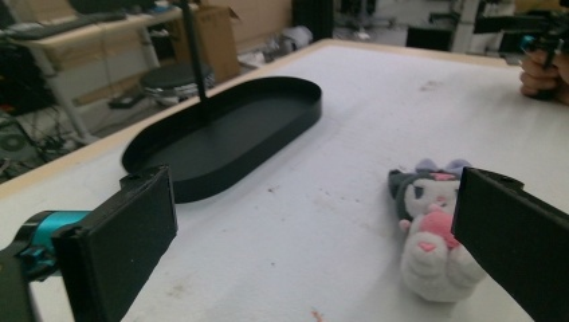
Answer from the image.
1. ok so the spot at pixel (344,50) and the spot at pixel (320,238), which one is further away from the camera in this shot
It's the spot at pixel (344,50).
2. Is the spot at pixel (271,87) located more distant from the camera compared to the spot at pixel (471,15)? (Y/N)
N
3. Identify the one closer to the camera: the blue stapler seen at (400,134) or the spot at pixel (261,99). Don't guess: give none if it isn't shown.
none
